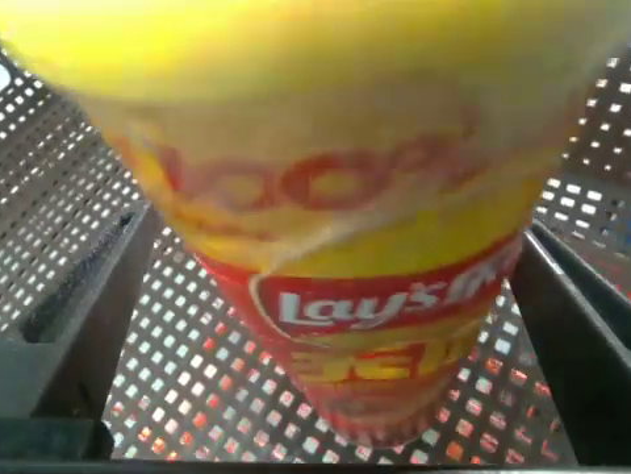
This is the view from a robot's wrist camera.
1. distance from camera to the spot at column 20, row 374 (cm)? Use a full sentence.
The spot at column 20, row 374 lies at roughly 6.9 cm from the camera.
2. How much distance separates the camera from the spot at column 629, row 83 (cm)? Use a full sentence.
The spot at column 629, row 83 sits 21.0 cm from the camera.
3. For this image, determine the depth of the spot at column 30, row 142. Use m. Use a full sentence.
The z-distance from the camera to the spot at column 30, row 142 is 0.338 m.
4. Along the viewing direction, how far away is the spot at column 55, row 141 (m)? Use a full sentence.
In camera coordinates, the spot at column 55, row 141 has a depth of 0.339 m.
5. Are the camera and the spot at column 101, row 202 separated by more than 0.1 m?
Yes
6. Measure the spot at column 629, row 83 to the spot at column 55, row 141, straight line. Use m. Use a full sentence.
The straight-line distance between the spot at column 629, row 83 and the spot at column 55, row 141 is 0.380 m.
